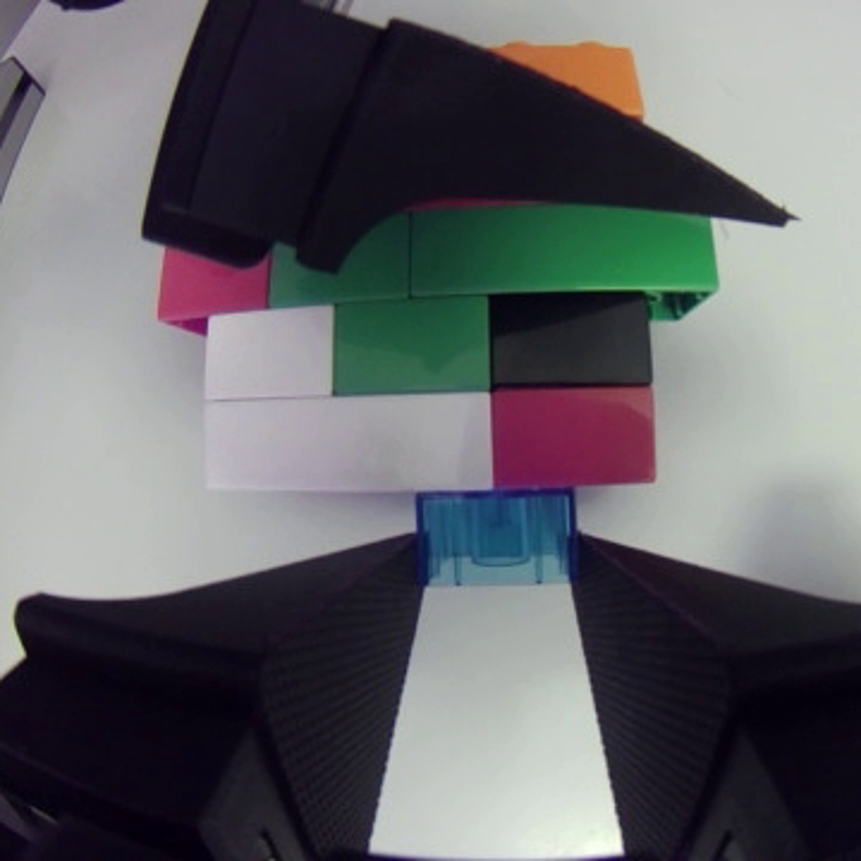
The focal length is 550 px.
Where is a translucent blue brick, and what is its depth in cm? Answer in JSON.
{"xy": [496, 536], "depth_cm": 10.1}
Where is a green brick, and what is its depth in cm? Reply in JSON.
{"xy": [412, 343], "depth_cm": 10.6}
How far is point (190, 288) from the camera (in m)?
0.107
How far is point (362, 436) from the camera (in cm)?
10.3
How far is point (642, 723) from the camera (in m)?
0.062
